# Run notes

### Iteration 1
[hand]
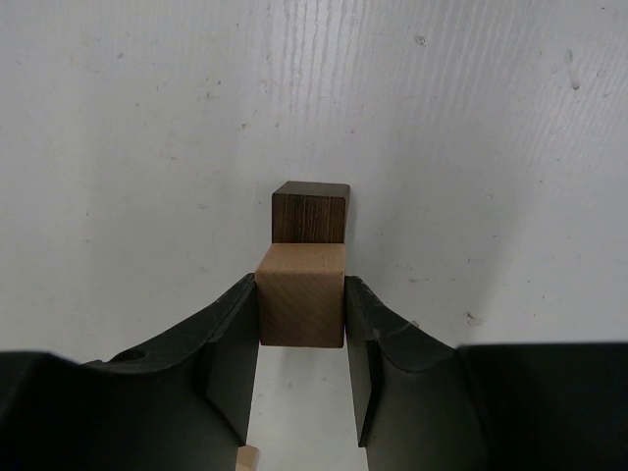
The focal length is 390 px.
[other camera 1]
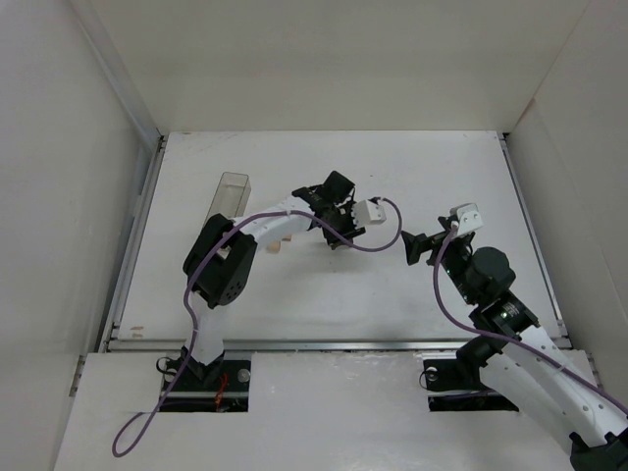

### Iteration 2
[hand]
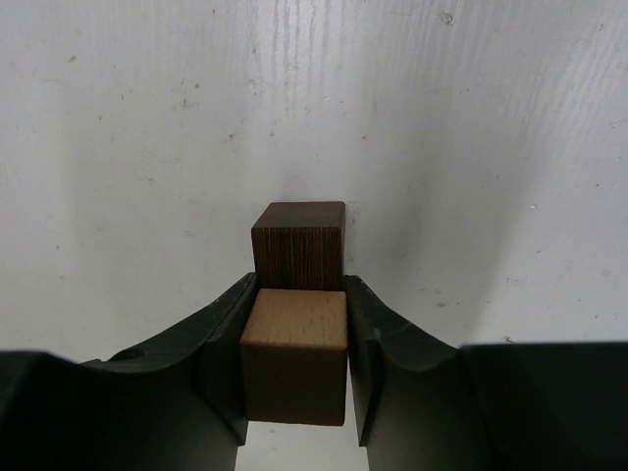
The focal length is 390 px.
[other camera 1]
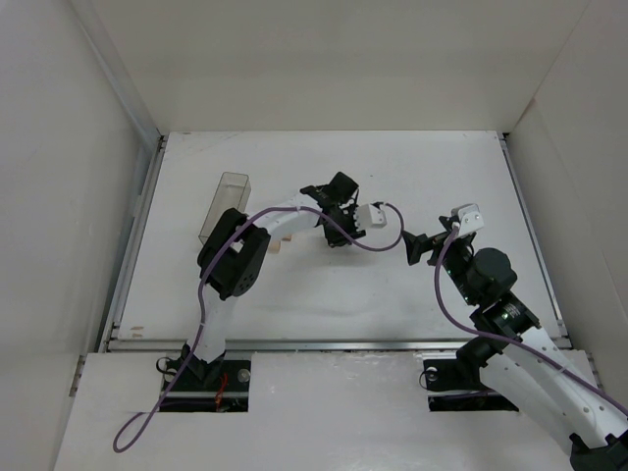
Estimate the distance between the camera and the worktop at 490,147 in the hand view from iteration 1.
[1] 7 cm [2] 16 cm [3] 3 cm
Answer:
2
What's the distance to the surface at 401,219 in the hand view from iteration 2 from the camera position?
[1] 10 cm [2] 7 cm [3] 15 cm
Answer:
3
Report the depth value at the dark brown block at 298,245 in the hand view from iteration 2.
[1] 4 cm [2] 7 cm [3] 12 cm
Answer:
3
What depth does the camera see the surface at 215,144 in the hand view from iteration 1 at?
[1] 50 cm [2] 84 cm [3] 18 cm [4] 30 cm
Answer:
3
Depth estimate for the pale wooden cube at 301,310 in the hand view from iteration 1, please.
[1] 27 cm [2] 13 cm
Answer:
2
